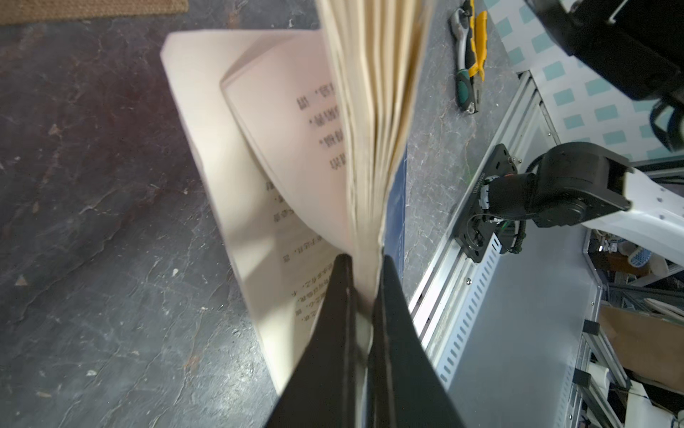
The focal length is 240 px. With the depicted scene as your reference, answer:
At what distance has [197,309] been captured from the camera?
0.636ft

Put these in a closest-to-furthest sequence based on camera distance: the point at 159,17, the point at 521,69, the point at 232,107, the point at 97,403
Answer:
the point at 232,107 < the point at 97,403 < the point at 159,17 < the point at 521,69

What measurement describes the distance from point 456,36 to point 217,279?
0.46 metres

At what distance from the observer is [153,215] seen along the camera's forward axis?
0.635 feet

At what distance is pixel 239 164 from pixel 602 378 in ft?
2.85

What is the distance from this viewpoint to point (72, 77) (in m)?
0.17

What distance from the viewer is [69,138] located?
177 millimetres

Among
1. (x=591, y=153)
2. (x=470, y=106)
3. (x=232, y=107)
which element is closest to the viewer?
(x=232, y=107)

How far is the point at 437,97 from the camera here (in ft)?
1.17

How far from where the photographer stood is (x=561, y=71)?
1.566 ft

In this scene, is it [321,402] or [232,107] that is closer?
[321,402]

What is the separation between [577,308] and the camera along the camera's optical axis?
1.862ft

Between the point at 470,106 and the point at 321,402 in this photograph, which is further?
the point at 470,106

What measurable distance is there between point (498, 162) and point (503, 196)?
0.10 metres

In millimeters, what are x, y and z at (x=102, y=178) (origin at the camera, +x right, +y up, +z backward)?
(-182, 21, -182)

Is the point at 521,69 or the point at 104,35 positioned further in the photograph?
the point at 521,69

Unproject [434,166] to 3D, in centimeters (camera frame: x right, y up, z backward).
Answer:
(13.5, 5.6, -34.2)

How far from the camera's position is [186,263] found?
0.20 m

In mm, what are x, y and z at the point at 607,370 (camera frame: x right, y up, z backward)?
(624, -357, -558)

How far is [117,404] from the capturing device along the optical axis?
6.21 inches

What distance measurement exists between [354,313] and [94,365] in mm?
200

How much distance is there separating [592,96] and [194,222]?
731 mm

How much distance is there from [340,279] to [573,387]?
714mm
